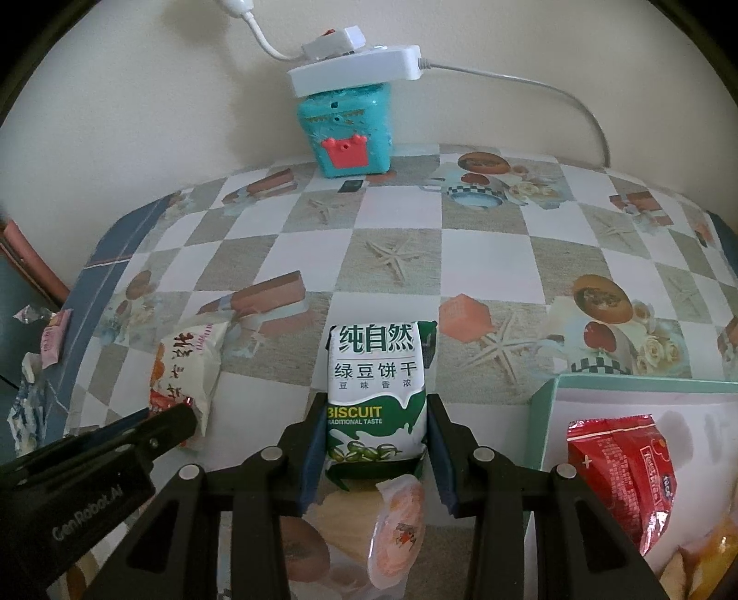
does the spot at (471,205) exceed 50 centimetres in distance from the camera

Nope

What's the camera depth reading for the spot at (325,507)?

About 9.8 centimetres

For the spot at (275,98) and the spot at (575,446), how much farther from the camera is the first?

About 15.1 centimetres

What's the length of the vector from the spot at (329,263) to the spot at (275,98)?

About 23.3 centimetres

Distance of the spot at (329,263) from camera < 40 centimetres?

Yep

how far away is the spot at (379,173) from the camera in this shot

About 24.9 centimetres

